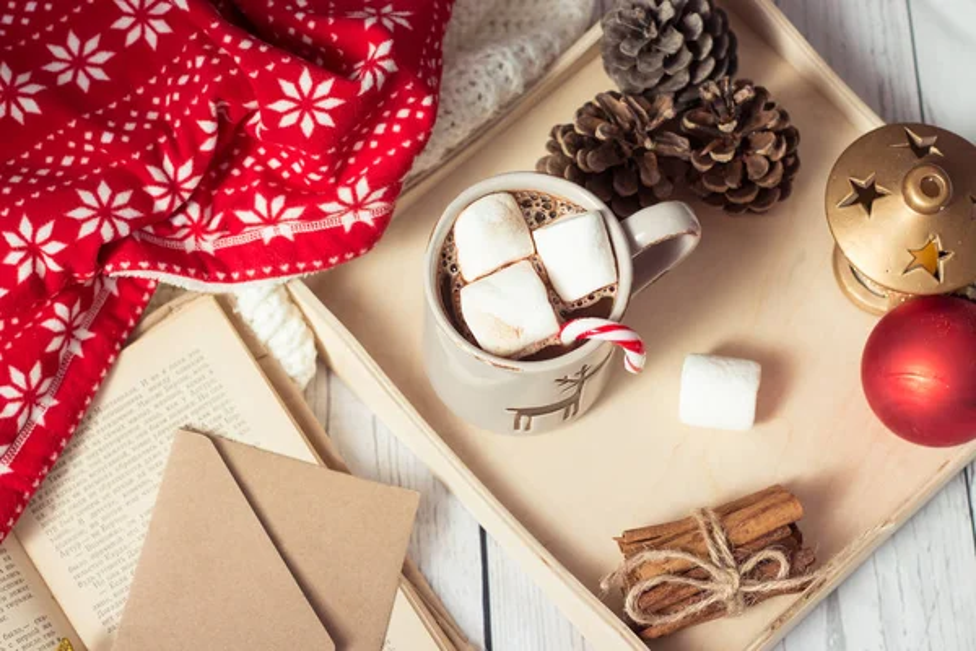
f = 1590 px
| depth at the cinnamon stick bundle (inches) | 26.3 |
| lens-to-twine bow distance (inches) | 25.9 |
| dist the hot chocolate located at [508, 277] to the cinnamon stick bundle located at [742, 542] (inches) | 6.1 |
